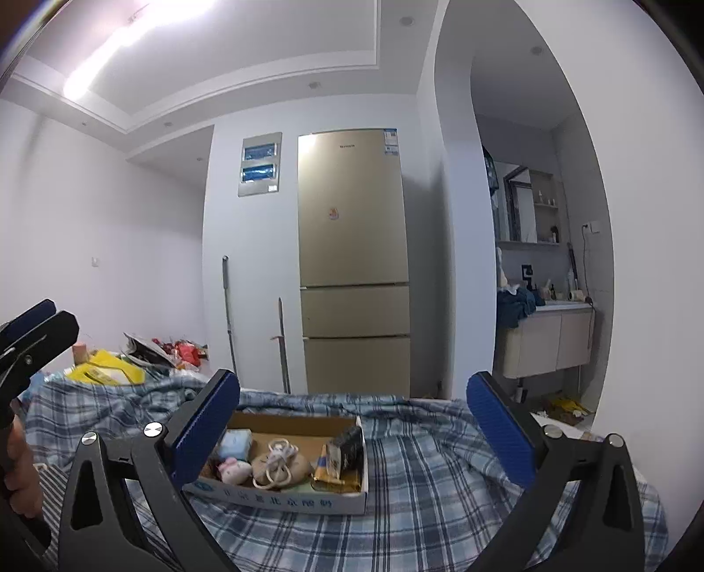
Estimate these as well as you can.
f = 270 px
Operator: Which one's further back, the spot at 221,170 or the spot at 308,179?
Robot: spot at 221,170
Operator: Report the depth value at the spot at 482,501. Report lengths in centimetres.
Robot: 21
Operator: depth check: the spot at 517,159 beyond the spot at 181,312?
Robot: no
